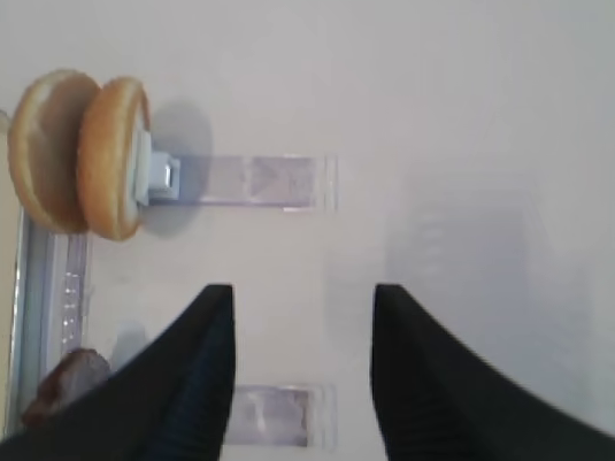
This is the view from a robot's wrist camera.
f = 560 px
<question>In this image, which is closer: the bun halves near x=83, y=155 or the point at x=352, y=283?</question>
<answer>The bun halves near x=83, y=155</answer>
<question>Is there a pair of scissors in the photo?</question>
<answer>No, there are no scissors in view.</answer>
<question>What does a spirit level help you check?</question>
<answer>Whether a surface is level</answer>
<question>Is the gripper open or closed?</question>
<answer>It is open.</answer>
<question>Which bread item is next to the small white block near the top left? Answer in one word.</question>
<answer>Bun</answer>
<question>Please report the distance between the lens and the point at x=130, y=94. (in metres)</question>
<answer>Approximately 0.293 metres</answer>
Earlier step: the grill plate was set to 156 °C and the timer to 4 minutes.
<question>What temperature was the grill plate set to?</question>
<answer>156 °C</answer>
